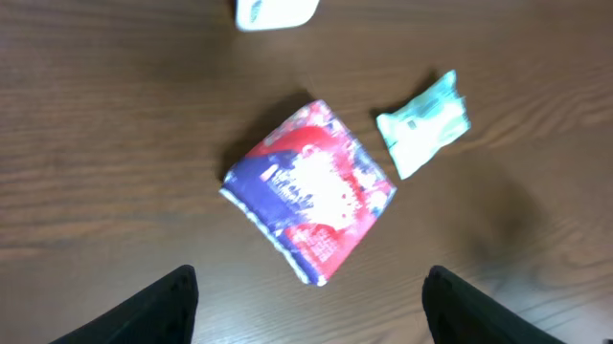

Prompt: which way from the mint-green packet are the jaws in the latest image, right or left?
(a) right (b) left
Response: b

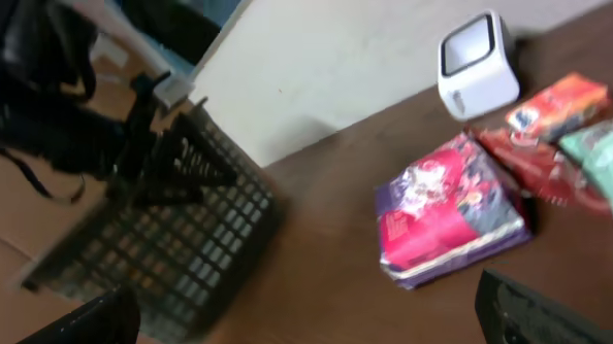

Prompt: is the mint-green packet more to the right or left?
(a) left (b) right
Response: b

